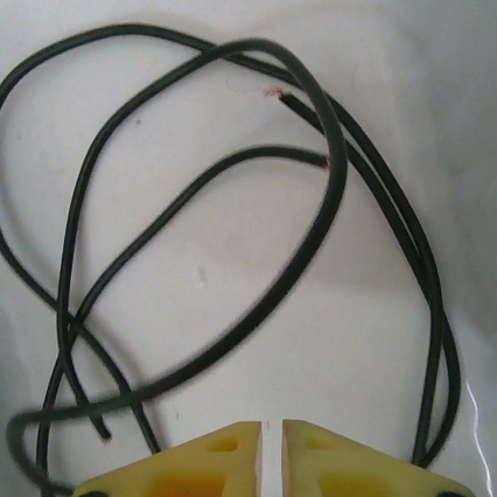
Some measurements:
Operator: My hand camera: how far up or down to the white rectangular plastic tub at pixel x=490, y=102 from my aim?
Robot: Looks like 0.064 metres up.
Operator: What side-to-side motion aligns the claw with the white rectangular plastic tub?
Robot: Roughly 0.040 metres right for the white rectangular plastic tub.
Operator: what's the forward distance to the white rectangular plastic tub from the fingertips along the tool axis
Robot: Something like 0.022 metres.
